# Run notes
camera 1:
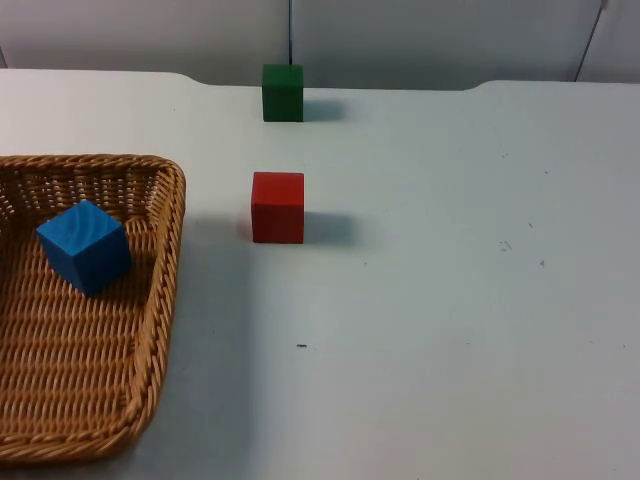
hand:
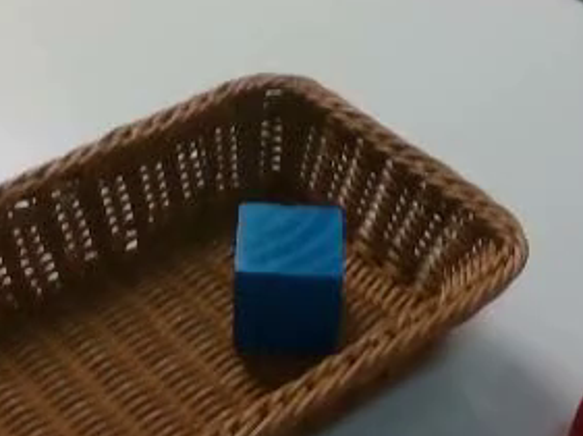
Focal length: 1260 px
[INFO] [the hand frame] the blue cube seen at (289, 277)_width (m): 0.049
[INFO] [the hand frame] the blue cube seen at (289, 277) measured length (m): 0.073
